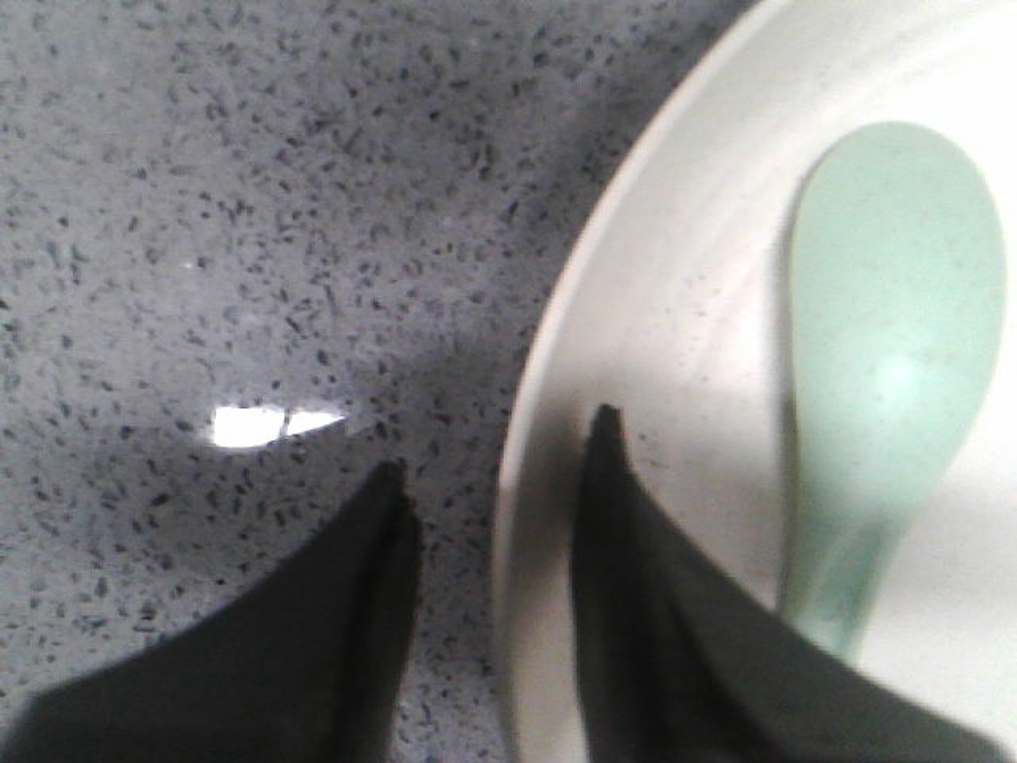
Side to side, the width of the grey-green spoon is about 3.1 cm.
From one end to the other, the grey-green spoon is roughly 7.3 cm.
